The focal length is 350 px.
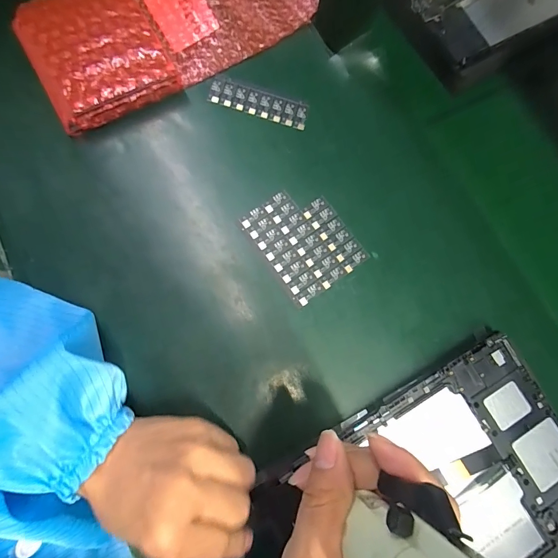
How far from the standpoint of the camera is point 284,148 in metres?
0.33

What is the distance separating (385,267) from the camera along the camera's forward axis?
31.1 cm

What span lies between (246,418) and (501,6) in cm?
46.5

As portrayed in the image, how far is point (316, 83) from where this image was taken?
0.34 meters

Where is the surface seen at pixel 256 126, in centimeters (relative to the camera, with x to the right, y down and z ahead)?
(-2.1, -14.1, 32.8)

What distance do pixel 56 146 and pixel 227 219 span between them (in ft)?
0.54

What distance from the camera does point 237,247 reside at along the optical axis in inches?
12.07

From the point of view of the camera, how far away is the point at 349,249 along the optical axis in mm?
312

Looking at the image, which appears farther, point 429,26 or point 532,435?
point 429,26

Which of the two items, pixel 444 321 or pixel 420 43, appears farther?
pixel 420 43

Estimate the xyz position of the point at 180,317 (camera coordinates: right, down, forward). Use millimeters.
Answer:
(-80, 32, 289)

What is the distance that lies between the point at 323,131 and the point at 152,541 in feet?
1.09

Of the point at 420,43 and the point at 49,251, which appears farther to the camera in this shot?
the point at 420,43

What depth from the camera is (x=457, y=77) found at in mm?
339

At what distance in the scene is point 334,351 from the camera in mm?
298

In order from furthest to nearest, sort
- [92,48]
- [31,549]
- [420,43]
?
[420,43] → [92,48] → [31,549]

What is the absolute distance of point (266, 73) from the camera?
33.5 cm

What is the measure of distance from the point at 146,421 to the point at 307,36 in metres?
0.37

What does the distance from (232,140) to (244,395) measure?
0.22 meters

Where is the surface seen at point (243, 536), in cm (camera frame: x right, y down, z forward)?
(-2.3, 16.9, 23.3)

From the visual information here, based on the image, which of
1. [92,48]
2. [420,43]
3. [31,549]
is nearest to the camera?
[31,549]

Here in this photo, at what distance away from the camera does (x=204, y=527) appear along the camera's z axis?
0.663 ft

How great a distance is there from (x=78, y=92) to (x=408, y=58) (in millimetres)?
298
